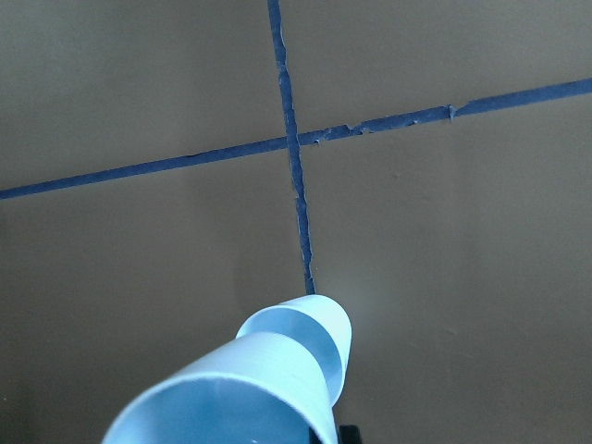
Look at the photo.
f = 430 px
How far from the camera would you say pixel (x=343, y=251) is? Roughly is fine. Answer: 35 cm.
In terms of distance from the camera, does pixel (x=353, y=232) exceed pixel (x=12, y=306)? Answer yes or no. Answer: No.
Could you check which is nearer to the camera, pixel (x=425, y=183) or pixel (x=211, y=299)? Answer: Pixel (x=425, y=183).
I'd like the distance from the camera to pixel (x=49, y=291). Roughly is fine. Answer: 45 cm.
